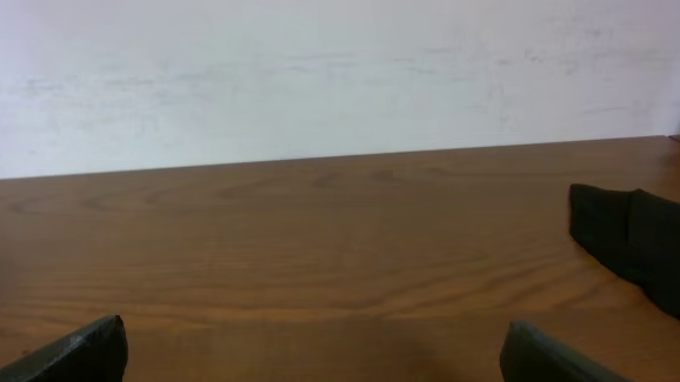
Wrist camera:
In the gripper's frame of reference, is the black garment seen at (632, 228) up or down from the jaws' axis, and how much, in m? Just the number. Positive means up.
-0.104
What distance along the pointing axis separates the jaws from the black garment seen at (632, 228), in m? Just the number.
0.269
